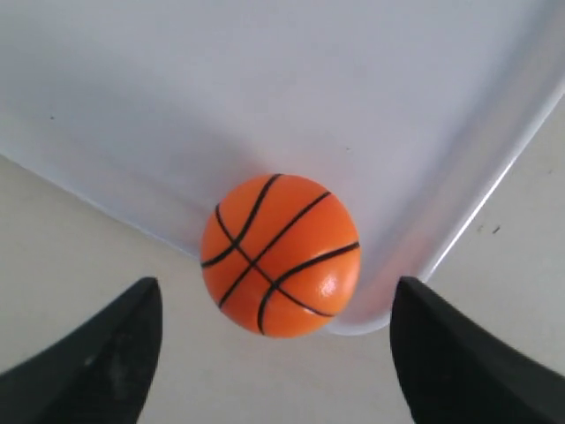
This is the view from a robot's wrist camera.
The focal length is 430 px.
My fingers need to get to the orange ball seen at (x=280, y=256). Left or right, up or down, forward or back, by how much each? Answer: Travel 0.0cm right, 0.5cm up and 2.1cm forward.
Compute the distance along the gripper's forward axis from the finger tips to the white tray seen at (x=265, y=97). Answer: I'd say 8.6cm.
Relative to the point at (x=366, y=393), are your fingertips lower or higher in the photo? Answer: In the photo, the fingertips appear higher than the point at (x=366, y=393).
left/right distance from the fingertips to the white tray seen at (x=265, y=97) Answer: 0.5cm left.
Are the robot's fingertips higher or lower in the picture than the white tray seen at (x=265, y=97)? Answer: The robot's fingertips are lower in the picture.
